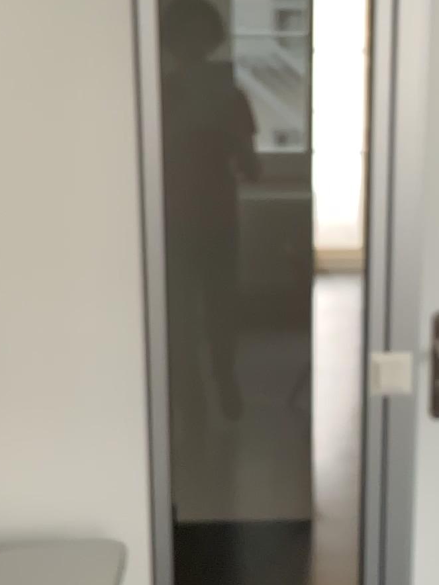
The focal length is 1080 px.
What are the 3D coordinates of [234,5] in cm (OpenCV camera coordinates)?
(5, -93, 351)

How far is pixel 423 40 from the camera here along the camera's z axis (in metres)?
1.98

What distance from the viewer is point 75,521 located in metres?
2.18

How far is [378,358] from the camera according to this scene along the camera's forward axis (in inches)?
83.4

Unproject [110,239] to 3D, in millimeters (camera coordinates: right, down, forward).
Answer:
(-206, -101, 2073)

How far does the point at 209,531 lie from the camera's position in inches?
149

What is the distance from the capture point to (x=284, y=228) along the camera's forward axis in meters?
3.66

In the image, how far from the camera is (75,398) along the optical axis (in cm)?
213

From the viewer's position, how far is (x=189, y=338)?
3790 millimetres

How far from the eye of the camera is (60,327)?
2.10 metres

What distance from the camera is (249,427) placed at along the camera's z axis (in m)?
3.82

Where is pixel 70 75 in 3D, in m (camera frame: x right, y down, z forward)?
(-0.27, -0.39, 2.00)
